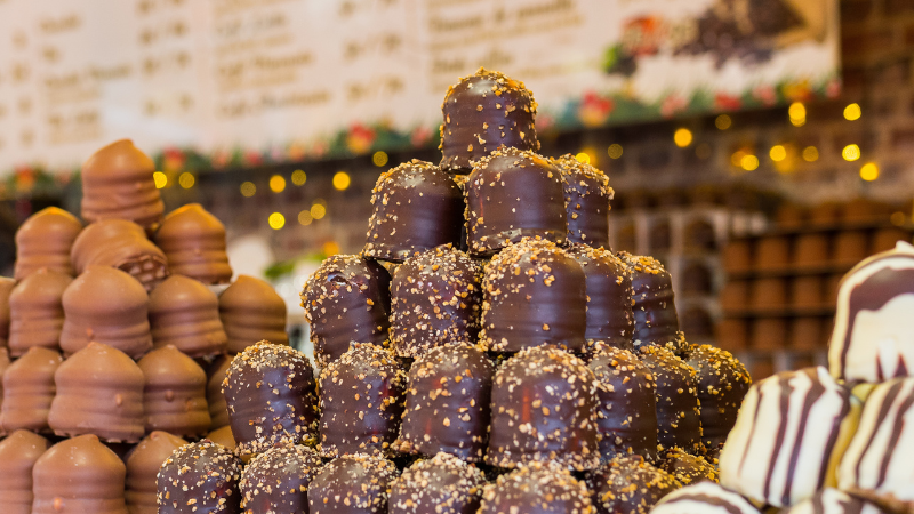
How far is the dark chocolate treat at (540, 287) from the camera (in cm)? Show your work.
Edges: (533, 236), (533, 346)
Actual span ≈ 5.3 cm
Apparent span = 346 - 236 = 110 px
Focal length ≈ 1670 px
Distance = focal length × actual span / apparent span = 1670 × 5.3 / 110 = 80.5 cm
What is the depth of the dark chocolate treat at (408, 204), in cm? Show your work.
Edges: (413, 158), (413, 254)
Actual span ≈ 5.0 cm
Apparent span = 254 - 158 = 96 px
Distance = focal length × actual span / apparent span = 1670 × 5.0 / 96 = 87.0 cm
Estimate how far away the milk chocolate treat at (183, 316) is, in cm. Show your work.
Edges: (190, 278), (191, 357)
Actual span ≈ 4.7 cm
Apparent span = √((191 - 190)² + (357 - 278)²) = 79 px
Distance = focal length × actual span / apparent span = 1670 × 4.7 / 79 = 99.4 cm
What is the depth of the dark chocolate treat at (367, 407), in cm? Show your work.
Edges: (366, 342), (366, 452)
Actual span ≈ 5.5 cm
Apparent span = 452 - 342 = 110 px
Distance = focal length × actual span / apparent span = 1670 × 5.5 / 110 = 83.5 cm
